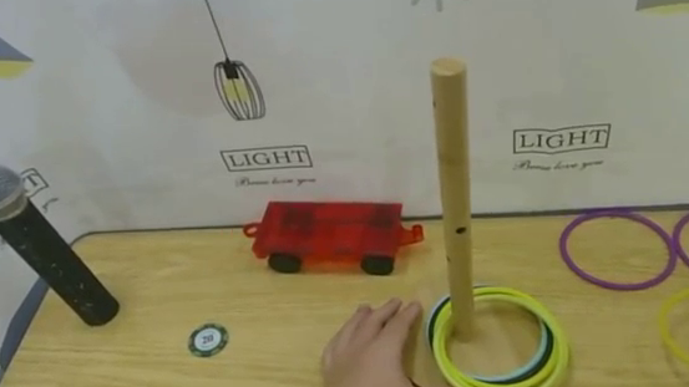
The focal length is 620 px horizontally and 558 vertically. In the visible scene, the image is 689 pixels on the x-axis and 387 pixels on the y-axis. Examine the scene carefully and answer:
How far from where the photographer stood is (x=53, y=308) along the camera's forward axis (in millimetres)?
676

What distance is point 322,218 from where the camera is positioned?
67.1cm

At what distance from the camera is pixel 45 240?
0.583 m

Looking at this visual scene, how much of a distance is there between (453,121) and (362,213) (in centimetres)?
31.5

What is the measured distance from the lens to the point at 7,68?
571 millimetres

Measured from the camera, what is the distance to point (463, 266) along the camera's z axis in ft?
1.541

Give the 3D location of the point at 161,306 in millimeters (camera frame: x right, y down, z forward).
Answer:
(-192, 133, 663)

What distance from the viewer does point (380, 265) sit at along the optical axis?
0.632 m

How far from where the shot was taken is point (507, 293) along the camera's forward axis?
1.870ft

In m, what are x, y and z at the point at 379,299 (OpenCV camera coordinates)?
(0.036, 0.118, 0.617)

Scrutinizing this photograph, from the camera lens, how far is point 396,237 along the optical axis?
25.25 inches

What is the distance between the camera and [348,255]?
2.104 ft

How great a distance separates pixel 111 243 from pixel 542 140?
1.655 ft

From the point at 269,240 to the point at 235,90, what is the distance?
0.177m

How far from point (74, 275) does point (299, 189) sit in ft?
0.786

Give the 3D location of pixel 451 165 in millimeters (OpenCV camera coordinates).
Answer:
(67, -19, 384)
